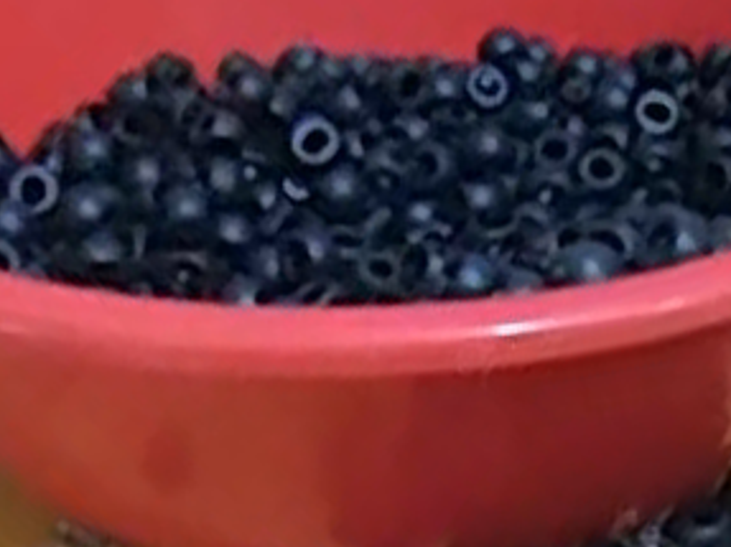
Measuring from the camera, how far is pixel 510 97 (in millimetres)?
616

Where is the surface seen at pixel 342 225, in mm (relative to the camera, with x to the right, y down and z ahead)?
(-7, -15, 577)

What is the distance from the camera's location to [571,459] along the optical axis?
1.646 feet

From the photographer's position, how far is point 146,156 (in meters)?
0.602

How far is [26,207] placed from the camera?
569 millimetres

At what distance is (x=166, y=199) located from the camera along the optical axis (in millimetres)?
577

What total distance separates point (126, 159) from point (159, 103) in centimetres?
2.6

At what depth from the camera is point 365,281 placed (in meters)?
0.539

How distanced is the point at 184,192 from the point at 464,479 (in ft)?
0.448

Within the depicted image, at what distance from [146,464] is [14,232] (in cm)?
11.8

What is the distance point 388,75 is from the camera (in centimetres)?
60.5

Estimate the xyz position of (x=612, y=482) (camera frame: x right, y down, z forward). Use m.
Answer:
(0.067, 0.057, 0.507)

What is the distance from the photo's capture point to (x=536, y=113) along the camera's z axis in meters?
0.607

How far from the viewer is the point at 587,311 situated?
1.257 feet

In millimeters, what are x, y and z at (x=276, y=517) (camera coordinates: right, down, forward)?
(-21, 60, 469)

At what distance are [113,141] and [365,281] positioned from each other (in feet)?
0.360
